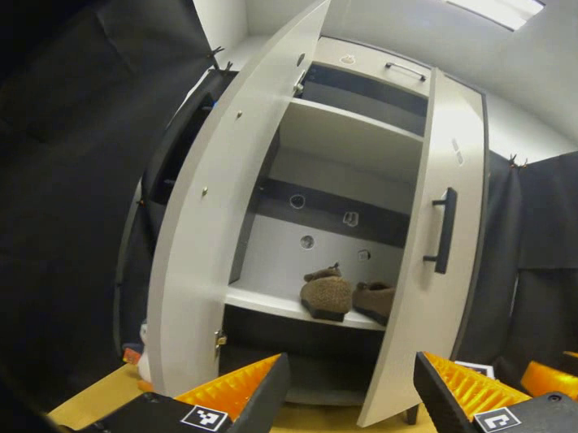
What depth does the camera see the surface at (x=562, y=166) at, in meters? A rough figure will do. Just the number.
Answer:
0.73
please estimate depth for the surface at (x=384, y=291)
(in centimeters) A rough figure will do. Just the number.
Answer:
46
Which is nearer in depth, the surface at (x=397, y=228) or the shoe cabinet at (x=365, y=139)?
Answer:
shoe cabinet at (x=365, y=139)
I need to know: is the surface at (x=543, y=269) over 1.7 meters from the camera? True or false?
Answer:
false
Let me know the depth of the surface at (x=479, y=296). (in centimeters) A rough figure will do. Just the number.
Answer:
84
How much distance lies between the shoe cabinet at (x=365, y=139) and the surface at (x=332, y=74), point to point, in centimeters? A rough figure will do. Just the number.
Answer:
24
